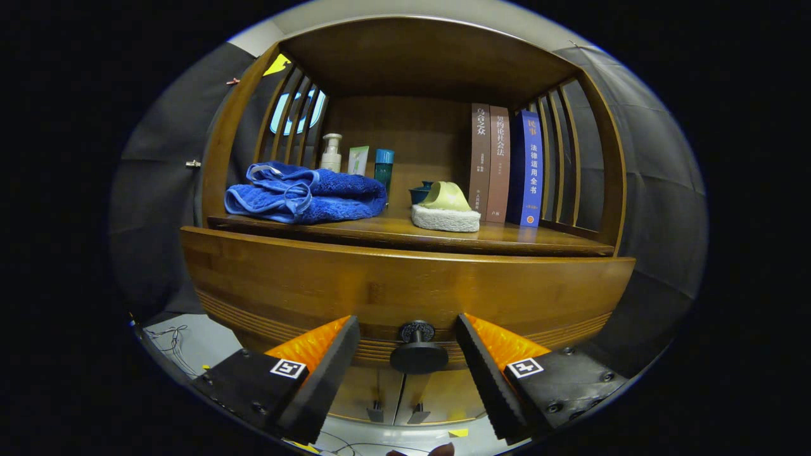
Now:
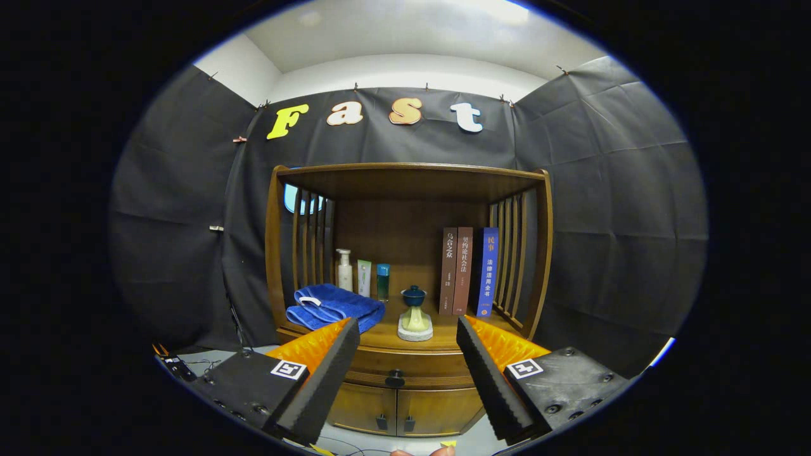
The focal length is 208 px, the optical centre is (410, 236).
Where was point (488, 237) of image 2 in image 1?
[528, 120]
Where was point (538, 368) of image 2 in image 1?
on the gripper
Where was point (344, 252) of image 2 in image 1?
[333, 136]
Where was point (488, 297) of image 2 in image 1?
[535, 195]
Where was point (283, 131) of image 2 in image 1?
[280, 66]
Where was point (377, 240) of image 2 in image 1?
[378, 135]
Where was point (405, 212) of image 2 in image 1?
[416, 106]
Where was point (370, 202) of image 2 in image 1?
[373, 96]
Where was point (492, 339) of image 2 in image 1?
on the gripper
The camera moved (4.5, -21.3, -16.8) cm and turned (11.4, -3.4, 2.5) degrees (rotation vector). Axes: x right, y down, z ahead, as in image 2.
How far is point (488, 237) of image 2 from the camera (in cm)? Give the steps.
Same point in image 1: (528, 120)
Lens distortion: too large to triangulate
Estimated depth ≈ 49.6 cm
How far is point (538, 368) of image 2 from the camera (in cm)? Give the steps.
Same point in image 1: it moves with the camera, so can't triangulate
Estimated depth ≈ 5.5 cm
